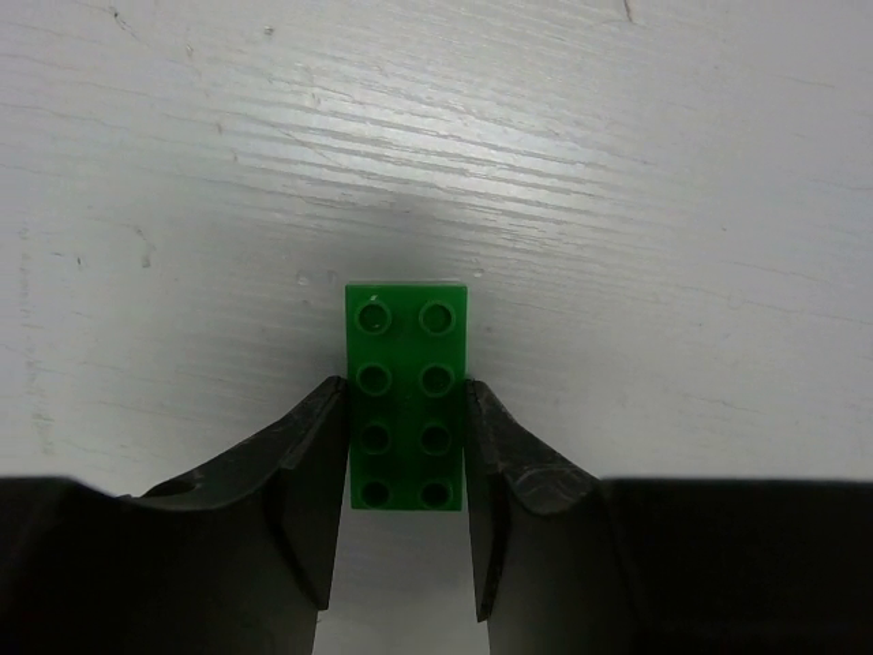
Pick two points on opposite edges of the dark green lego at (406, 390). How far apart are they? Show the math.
True span ~ 6.2 cm
Edge pixels: (406, 284), (406, 509)
Span in the image = 509 - 284 = 225 px
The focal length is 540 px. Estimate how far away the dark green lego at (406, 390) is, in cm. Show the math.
Distance from the camera = focal length * true span / span in the image = 540 * 6.2 / 225 = 14.9 cm
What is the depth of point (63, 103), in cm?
13.1
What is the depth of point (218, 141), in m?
0.135
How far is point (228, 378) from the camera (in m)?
0.148
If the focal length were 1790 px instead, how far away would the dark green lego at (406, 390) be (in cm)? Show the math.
Distance from the camera = focal length * true span / span in the image = 1790 * 6.2 / 225 = 49.3 cm
